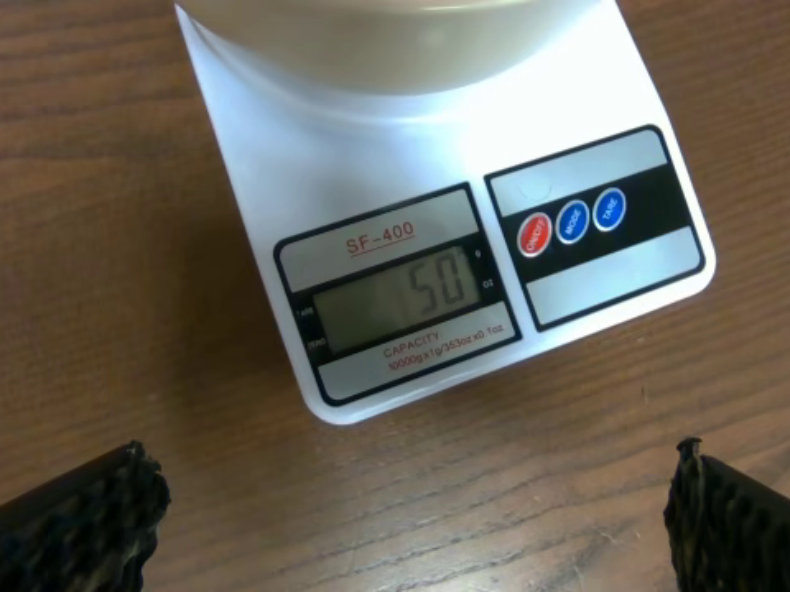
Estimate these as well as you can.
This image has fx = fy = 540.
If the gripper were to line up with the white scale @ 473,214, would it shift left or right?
Right
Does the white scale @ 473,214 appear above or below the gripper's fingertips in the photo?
Above
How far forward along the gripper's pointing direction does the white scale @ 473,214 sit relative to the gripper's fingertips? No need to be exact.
About 10 centimetres
